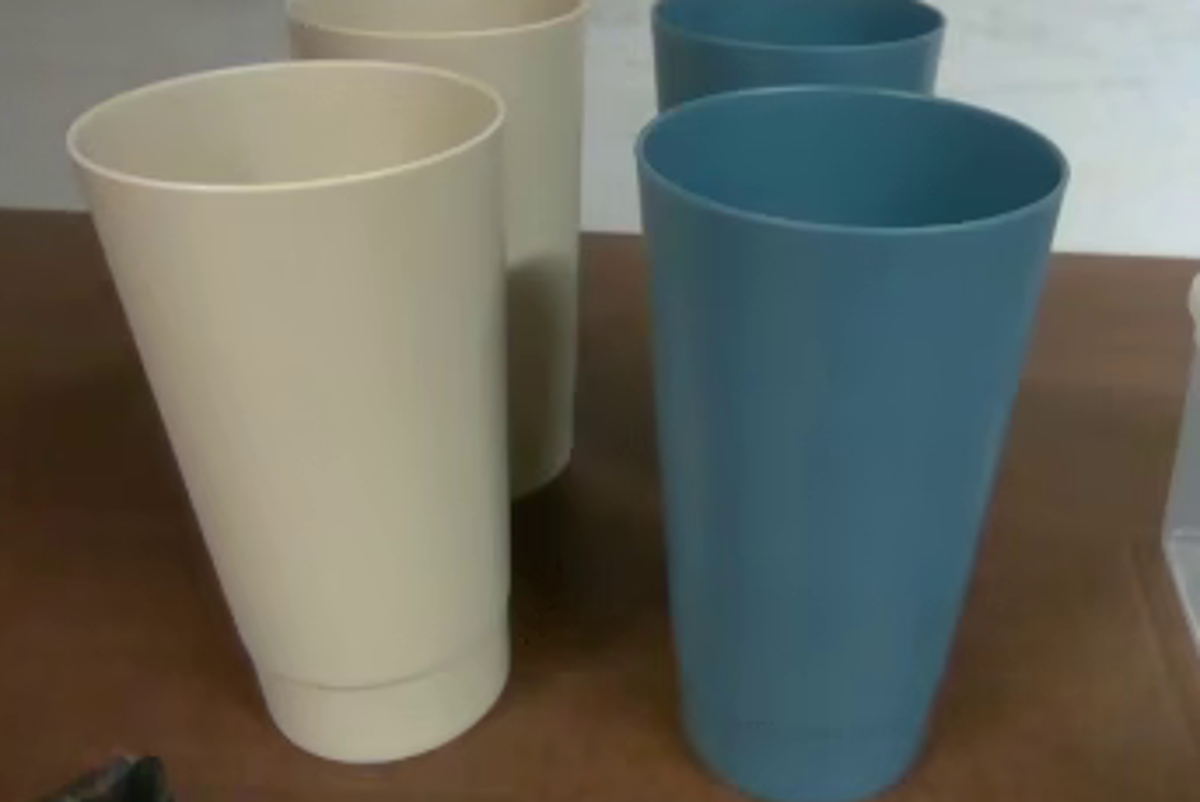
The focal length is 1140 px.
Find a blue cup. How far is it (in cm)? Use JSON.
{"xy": [813, 306], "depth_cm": 21.0}
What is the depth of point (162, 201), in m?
0.21
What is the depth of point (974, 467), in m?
0.24
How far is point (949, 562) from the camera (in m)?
0.26
